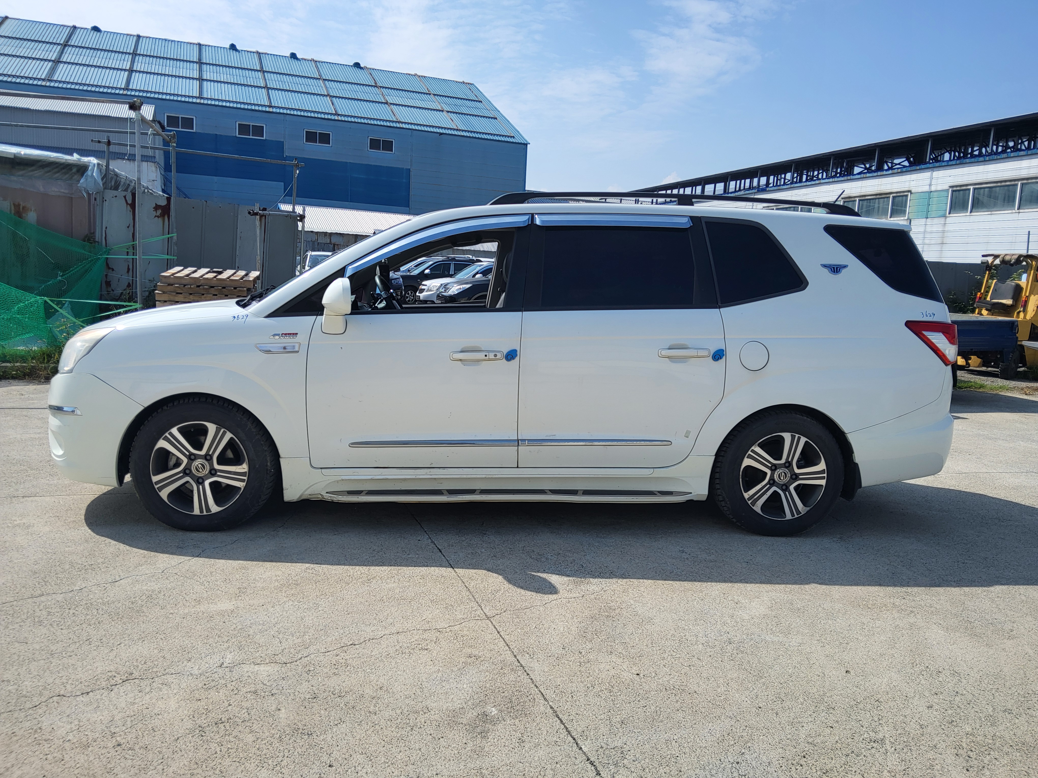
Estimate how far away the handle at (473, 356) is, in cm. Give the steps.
Opposite edges: (449, 356), (504, 356)
Actual size ≈ 27.0 cm
Size in the image = 504 − 449 = 55 px
Focal length ≈ 780 px
Distance = focal length × actual size ÷ size in the image = 780 × 27.0 ÷ 55 = 382.9 cm
